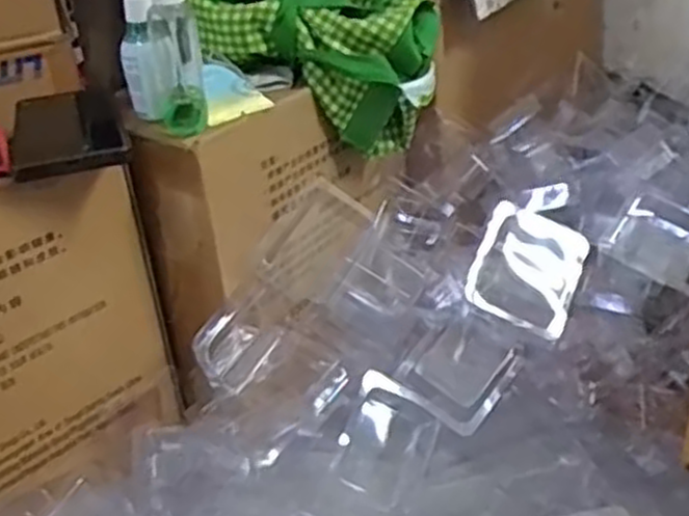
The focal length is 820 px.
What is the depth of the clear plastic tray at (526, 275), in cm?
60.4
